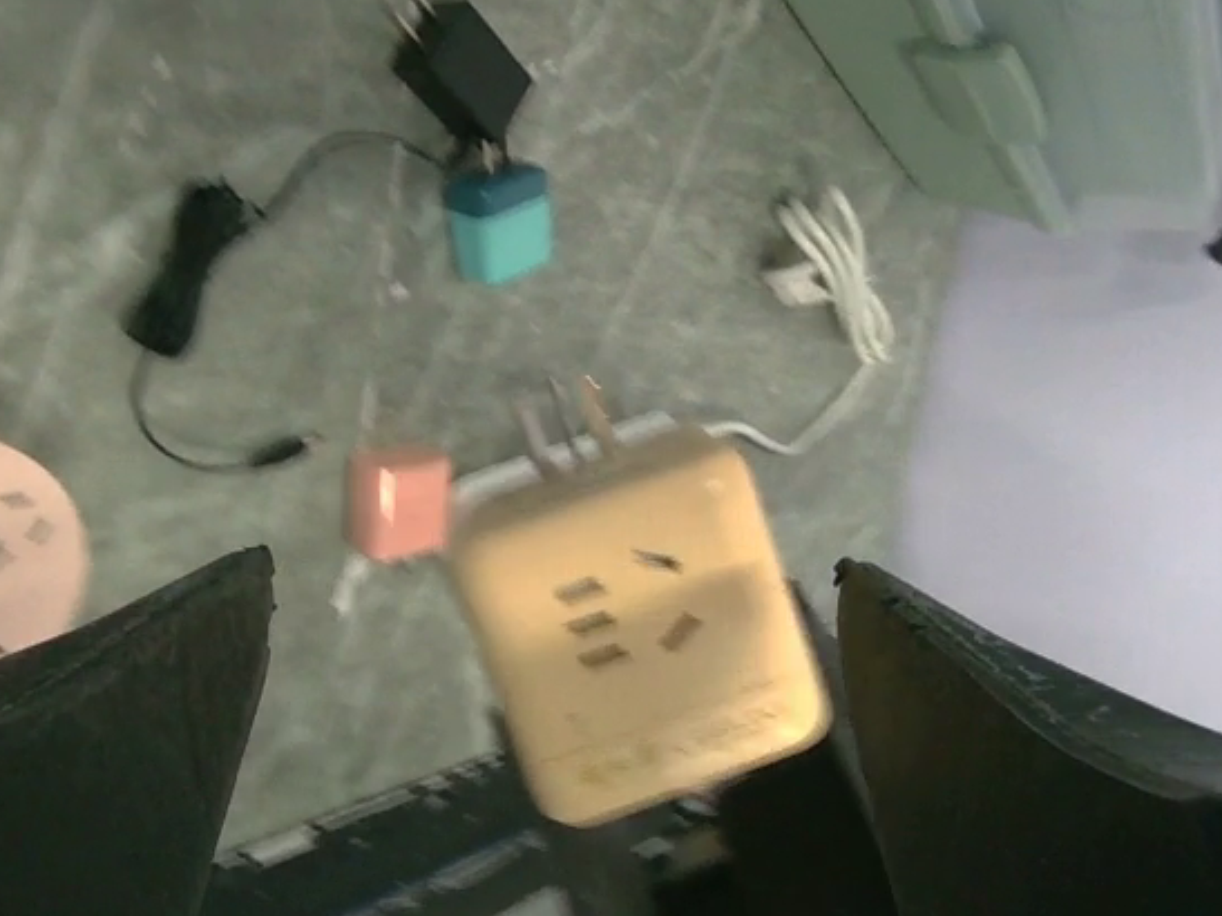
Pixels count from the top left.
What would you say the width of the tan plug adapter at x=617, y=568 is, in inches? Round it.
Probably around 2 inches.
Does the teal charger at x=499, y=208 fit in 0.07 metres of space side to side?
yep
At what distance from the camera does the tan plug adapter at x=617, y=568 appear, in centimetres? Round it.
It's about 17 centimetres away.
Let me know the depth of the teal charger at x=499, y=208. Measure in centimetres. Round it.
That's 41 centimetres.
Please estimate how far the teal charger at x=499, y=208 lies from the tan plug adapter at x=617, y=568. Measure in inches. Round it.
The distance is about 11 inches.
